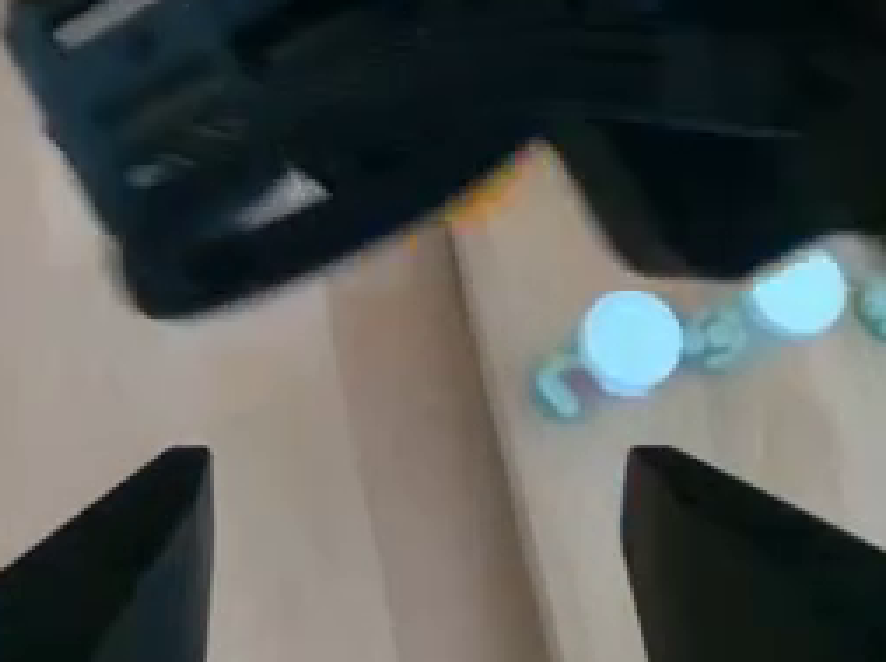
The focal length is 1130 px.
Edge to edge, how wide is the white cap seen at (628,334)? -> roughly 1.0in
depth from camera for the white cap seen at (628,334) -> It's roughly 11.8in from the lens.
